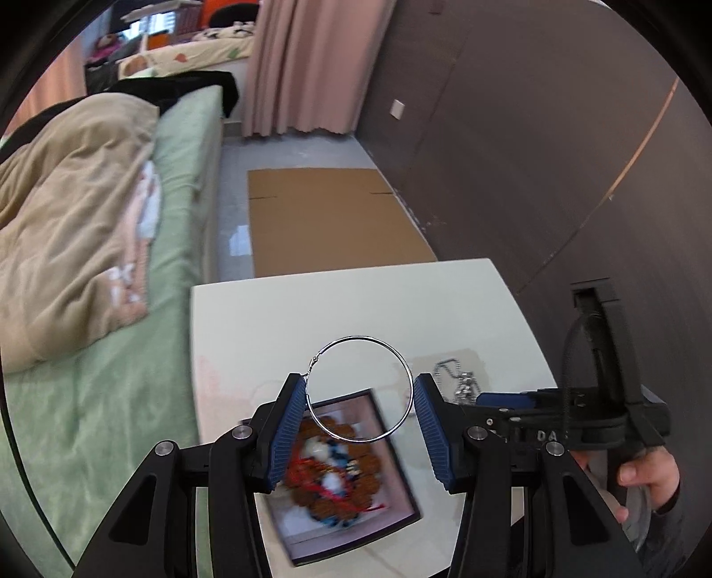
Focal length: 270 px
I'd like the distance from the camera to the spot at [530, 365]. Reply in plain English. From the viewpoint of this photo, the spot at [530, 365] is 32.1 cm away.
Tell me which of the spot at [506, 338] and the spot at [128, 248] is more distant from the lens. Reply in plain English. Measured from the camera, the farther of the spot at [506, 338] and the spot at [128, 248] is the spot at [506, 338].
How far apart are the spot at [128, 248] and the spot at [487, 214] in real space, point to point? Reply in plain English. Taking depth into account, the spot at [128, 248] and the spot at [487, 214] are 90.5 cm apart.
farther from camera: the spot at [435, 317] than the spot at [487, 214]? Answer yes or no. No
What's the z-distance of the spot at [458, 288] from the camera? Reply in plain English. The spot at [458, 288] has a depth from the camera of 36.3 cm.
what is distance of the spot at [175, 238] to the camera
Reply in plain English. Measured from the camera, the spot at [175, 238] is 31.1 cm away.
